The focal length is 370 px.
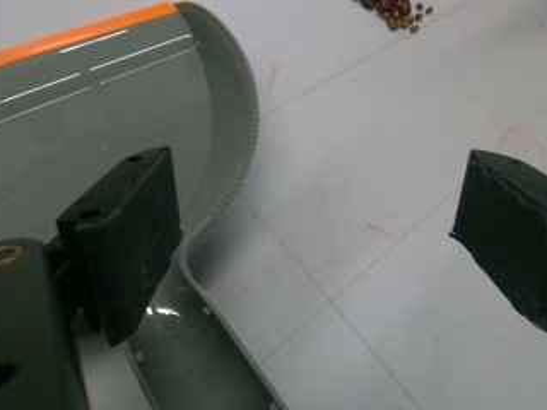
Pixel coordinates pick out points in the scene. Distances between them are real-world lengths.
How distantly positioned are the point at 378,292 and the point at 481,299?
4.7 centimetres

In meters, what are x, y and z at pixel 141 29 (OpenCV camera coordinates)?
(-0.073, -0.097, 0.208)

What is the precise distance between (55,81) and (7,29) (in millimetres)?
43

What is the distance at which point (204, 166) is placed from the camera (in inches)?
6.90

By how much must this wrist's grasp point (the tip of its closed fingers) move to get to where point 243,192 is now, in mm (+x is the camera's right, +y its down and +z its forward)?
(-25, -1, 65)

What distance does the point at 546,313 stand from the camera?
0.072 m

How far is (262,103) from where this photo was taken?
0.194 meters

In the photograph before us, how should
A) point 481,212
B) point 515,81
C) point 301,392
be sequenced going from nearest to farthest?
1. point 481,212
2. point 301,392
3. point 515,81

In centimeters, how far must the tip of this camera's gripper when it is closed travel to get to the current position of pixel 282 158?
7.7

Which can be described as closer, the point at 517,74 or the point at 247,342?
the point at 247,342

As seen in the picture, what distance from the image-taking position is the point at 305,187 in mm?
176

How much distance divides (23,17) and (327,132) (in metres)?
0.172

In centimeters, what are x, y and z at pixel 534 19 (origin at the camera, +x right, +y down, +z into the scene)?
(18.6, -13.2, 25.1)

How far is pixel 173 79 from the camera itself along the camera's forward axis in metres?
0.196

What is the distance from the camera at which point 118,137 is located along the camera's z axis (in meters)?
0.177

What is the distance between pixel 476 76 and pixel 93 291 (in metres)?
0.237

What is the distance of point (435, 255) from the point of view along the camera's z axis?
16.6cm

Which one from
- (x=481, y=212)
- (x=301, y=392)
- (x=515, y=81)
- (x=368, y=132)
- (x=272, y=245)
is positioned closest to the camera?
(x=481, y=212)

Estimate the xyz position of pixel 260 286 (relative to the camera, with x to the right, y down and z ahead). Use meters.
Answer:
(-0.005, 0.033, 0.154)

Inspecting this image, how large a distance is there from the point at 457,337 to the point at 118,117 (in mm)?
183

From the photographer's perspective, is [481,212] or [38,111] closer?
[481,212]

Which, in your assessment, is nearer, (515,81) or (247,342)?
(247,342)

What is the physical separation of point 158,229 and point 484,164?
81 mm

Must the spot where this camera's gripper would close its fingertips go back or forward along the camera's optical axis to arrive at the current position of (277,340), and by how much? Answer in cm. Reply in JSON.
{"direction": "forward", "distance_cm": 3.7}

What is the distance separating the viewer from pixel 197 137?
0.599 ft

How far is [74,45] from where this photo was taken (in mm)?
199

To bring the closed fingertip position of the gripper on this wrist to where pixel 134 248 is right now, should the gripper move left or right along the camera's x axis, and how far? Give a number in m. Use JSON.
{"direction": "left", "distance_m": 0.040}
